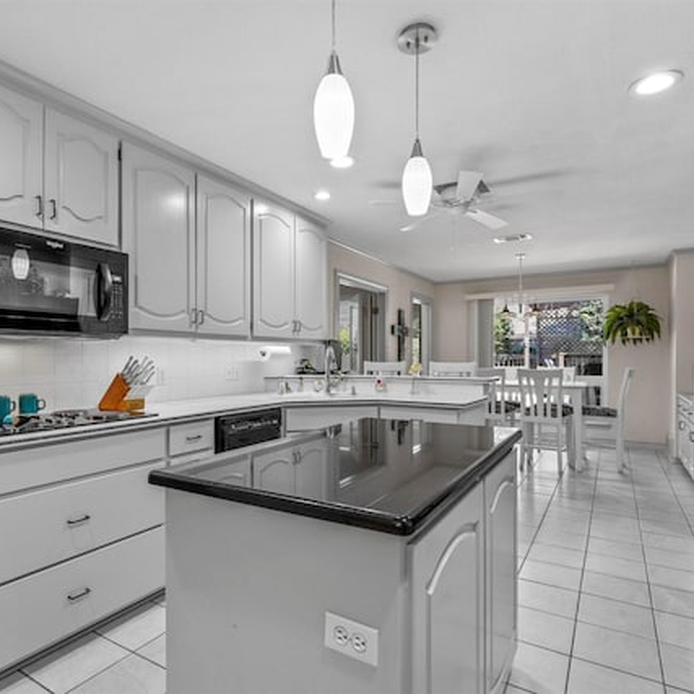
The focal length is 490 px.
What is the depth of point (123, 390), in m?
2.551
